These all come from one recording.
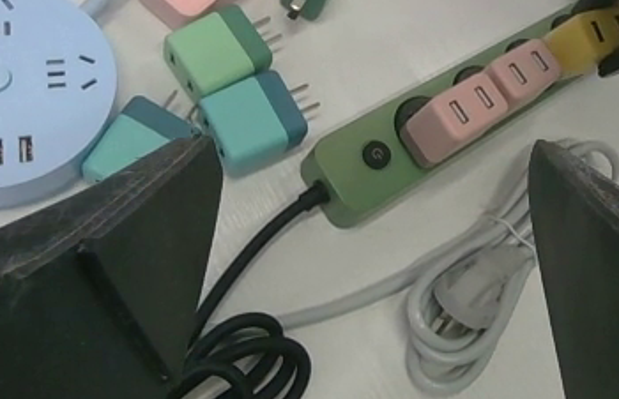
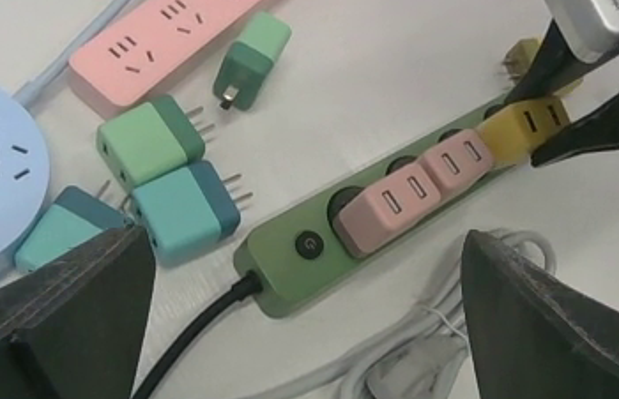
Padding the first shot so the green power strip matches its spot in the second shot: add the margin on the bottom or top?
top
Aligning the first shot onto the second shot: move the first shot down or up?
down
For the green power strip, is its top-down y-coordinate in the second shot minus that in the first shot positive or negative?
positive
